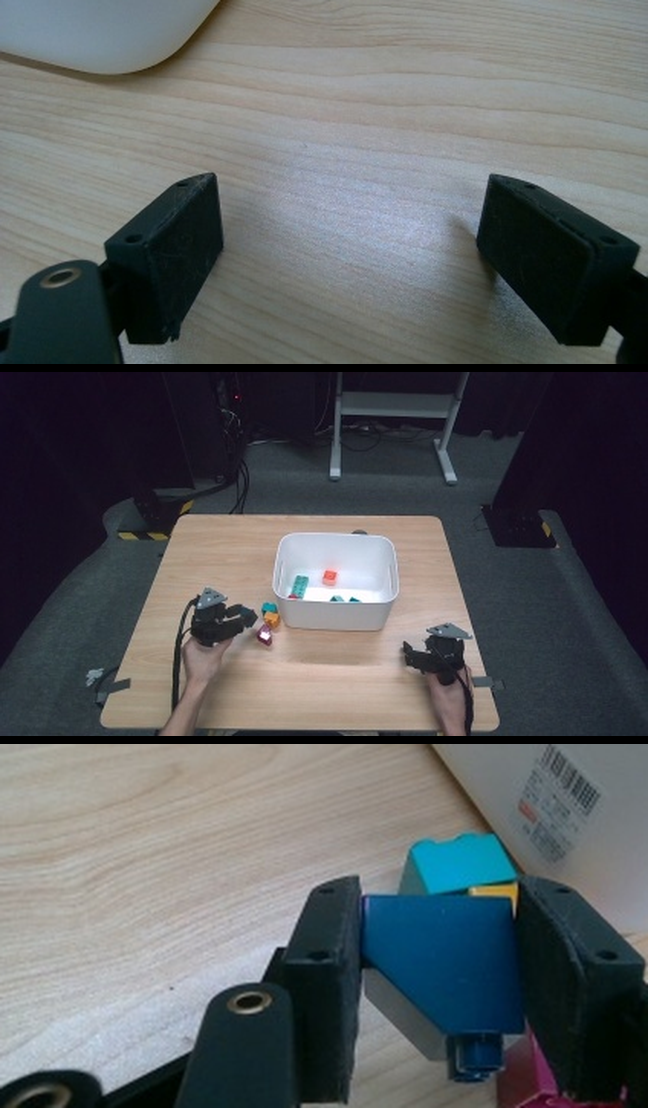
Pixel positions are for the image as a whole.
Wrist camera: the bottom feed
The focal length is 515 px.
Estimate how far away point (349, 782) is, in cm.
22.3
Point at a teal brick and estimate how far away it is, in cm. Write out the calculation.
Pixel: (457, 860)
Endpoints: (405, 871), (507, 855)
Size in pixels = √((507 − 405)² + (871 − 855)²) = 103 px
Actual size ≈ 3.4 cm
Depth = focal length × actual size / size in pixels = 515 × 3.4 / 103 = 17.0 cm
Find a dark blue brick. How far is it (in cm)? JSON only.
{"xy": [443, 962], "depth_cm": 10.4}
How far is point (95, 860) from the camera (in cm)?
18.4
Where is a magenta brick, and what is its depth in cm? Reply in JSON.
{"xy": [542, 1092], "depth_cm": 12.6}
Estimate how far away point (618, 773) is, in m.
0.14
